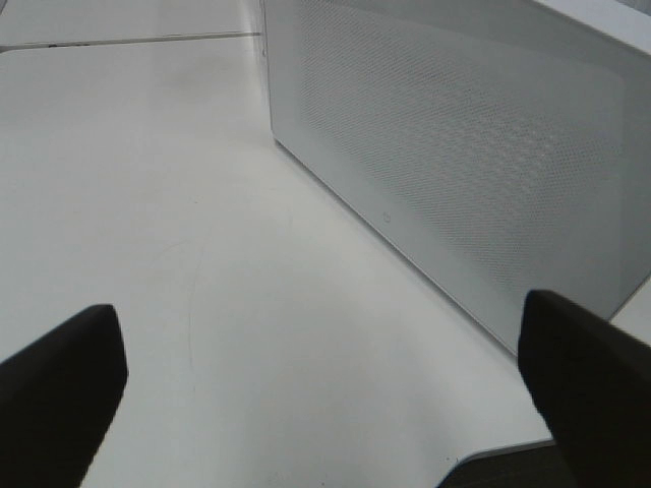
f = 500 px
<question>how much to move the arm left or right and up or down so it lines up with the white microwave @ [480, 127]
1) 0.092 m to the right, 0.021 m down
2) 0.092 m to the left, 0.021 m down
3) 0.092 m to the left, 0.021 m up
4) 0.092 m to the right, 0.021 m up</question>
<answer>4</answer>
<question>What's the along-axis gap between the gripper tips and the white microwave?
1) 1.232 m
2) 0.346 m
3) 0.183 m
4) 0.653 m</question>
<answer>3</answer>
